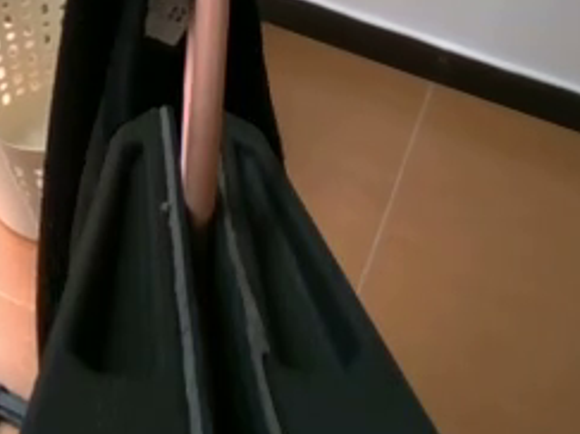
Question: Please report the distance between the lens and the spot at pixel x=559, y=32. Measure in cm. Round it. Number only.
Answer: 141

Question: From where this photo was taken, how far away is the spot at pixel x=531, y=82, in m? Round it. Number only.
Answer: 1.50

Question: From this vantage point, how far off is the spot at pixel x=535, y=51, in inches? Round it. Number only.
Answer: 57

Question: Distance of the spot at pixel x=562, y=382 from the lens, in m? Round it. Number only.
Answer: 1.28

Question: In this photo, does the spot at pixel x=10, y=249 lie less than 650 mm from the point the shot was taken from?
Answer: no

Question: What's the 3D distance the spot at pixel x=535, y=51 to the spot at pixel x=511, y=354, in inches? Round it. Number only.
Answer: 21

